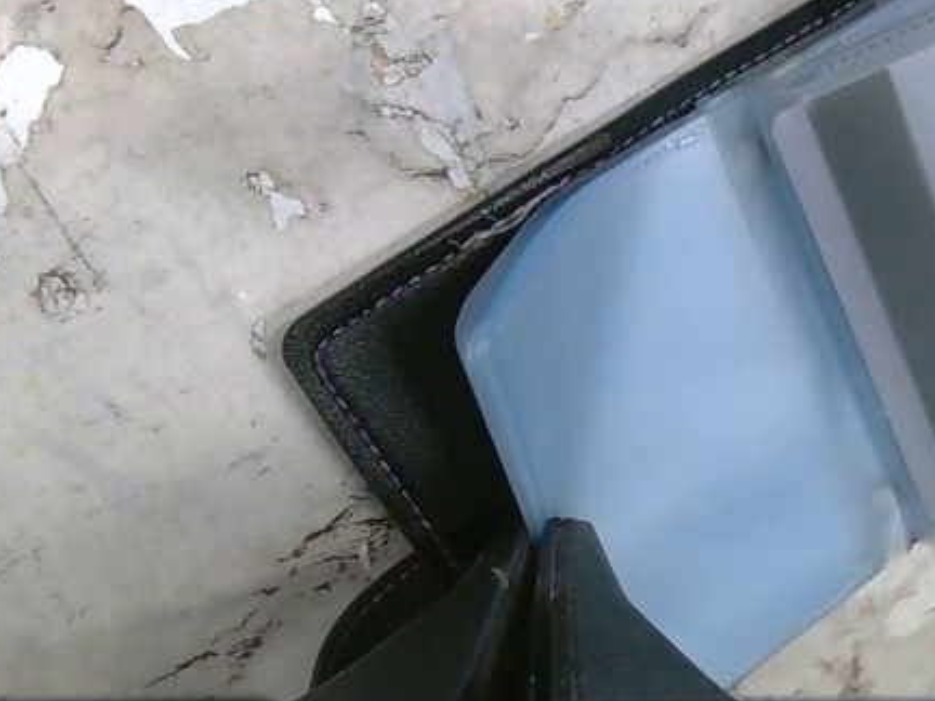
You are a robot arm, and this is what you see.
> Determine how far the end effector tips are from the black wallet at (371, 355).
approx 39 mm
